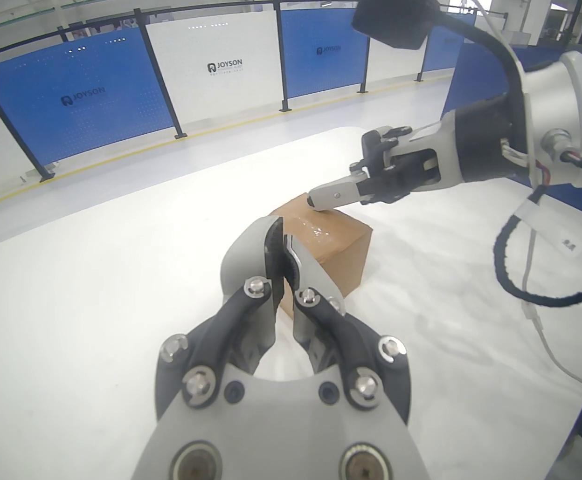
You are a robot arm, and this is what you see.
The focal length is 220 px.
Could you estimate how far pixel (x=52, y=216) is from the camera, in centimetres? 167.0cm
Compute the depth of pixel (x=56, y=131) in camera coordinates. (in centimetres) 208.9cm
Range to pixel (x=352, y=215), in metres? 0.332m
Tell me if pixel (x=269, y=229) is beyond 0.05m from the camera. Yes
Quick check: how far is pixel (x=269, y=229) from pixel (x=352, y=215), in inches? 9.5in
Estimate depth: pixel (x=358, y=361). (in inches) 2.6in
